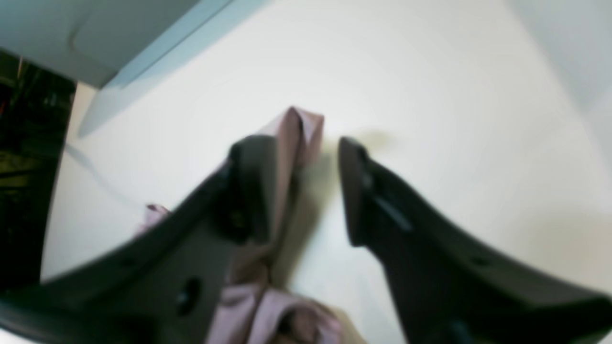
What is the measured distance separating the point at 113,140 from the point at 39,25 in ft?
0.67

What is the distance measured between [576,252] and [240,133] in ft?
1.03

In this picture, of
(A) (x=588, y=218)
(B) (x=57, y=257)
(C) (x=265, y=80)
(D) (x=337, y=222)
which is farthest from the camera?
(B) (x=57, y=257)

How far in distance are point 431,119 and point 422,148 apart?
1.03 inches

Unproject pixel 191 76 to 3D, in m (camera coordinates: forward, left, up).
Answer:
(0.411, 0.182, 0.151)

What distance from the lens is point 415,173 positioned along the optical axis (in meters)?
0.21

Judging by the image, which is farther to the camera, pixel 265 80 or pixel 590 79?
pixel 265 80

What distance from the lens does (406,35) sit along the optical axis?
0.24 meters

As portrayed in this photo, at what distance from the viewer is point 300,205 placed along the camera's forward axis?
261 millimetres

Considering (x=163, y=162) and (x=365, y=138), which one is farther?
(x=163, y=162)

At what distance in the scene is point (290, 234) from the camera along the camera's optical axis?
0.26m

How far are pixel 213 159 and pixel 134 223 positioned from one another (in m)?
0.18

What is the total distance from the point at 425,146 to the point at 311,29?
19.6 centimetres

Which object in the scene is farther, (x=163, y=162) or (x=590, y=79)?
(x=163, y=162)

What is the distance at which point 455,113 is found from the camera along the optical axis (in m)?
0.21

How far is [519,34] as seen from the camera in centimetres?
19.7

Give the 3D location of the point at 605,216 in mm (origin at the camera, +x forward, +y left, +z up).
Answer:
(151, -176, -26)

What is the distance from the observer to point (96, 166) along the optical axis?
20.29 inches

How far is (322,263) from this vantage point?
237 mm

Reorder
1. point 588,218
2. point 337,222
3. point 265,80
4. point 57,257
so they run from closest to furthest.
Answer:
point 588,218
point 337,222
point 265,80
point 57,257

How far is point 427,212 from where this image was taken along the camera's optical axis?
72 millimetres

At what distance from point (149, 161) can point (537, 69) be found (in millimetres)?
480

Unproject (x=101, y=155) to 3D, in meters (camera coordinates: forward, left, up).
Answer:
(0.513, 0.405, 0.033)
